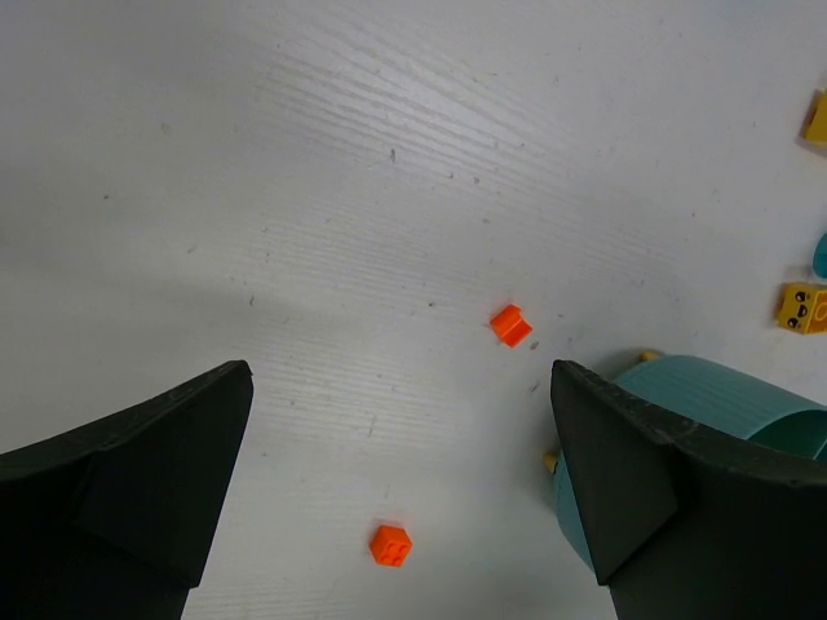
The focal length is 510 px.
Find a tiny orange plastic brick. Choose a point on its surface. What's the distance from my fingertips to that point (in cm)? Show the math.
Where the fingertips would meet: at (397, 372), depth: about 14.9 cm
Tiny orange plastic brick: at (392, 545), depth: about 27.2 cm
Forward = object depth - fingertip depth = 27.2 - 14.9 = 12.3 cm
Right of the fingertips: about -0.8 cm
Down from the fingertips: about 10.7 cm
Straight-line distance = sqrt(forward^2 + right^2 + down^2) = sqrt(12.3^2 + (-0.8)^2 + 10.7^2) = 16.3 cm
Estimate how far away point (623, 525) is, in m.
0.10
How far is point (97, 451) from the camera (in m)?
0.08
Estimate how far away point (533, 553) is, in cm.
33.6
